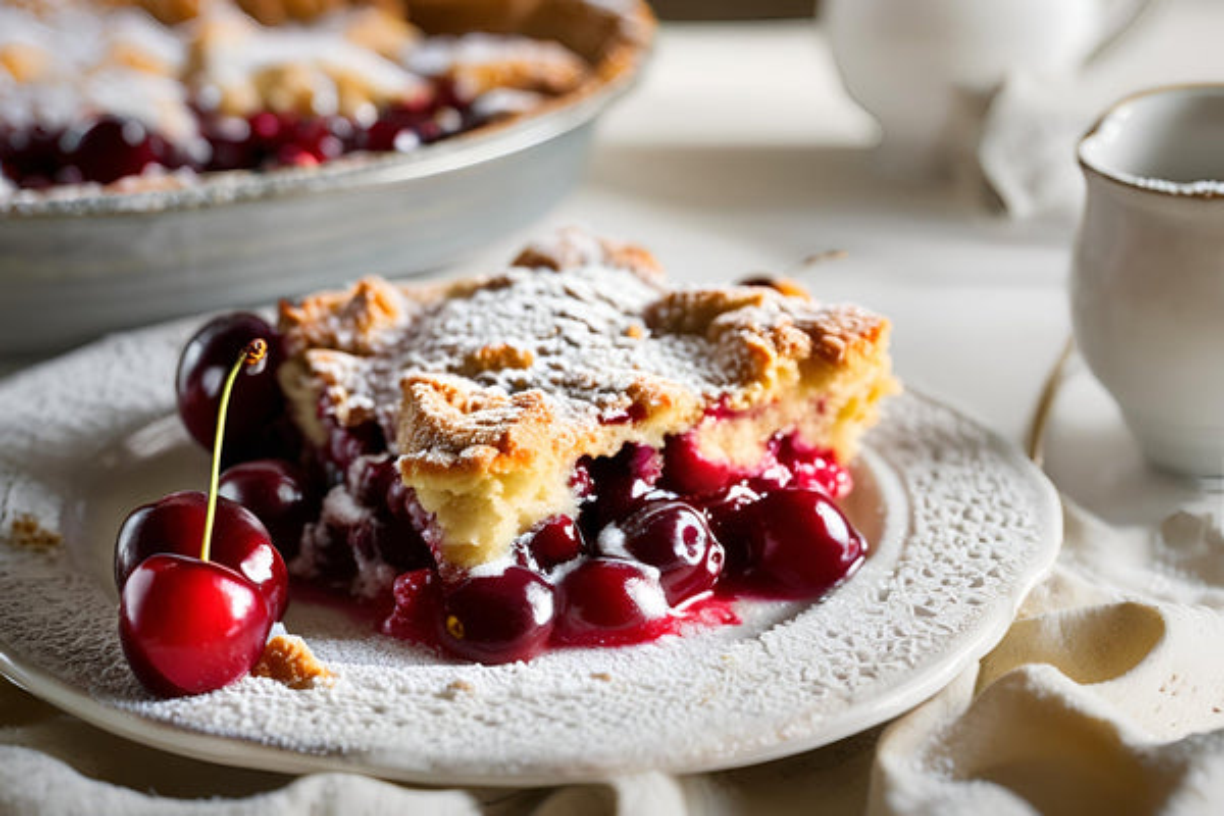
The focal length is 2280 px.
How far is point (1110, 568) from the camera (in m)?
0.382
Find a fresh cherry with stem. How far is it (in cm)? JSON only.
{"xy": [194, 600], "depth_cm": 32.3}
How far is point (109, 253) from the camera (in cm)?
46.1
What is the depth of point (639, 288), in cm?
41.3
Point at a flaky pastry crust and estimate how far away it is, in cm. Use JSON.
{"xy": [576, 378], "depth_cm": 37.4}
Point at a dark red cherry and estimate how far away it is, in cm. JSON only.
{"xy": [188, 535], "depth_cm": 34.1}
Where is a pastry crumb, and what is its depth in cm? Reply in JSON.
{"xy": [292, 664], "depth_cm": 33.2}
